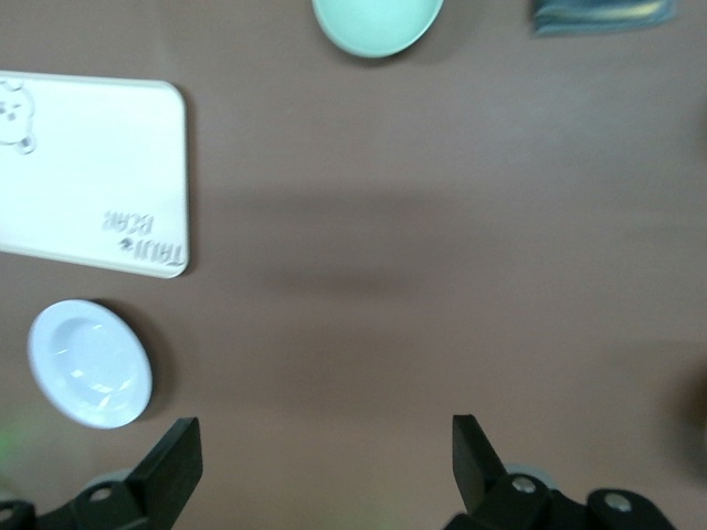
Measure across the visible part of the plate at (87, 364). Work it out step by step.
Physical span ≈ 22.4 cm
Edges: (40, 314), (140, 415)
Span in the image = √((140 − 40)² + (415 − 314)²) = 142 px
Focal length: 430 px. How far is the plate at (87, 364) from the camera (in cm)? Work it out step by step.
Depth = focal length × physical span / span in the image = 430 × 22.4 / 142 = 67.8 cm
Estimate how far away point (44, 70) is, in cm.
59.1
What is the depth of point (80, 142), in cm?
60.4
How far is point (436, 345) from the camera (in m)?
0.559
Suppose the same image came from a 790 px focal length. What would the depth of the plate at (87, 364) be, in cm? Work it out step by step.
Depth = focal length × physical span / span in the image = 790 × 22.4 / 142 = 124.6 cm
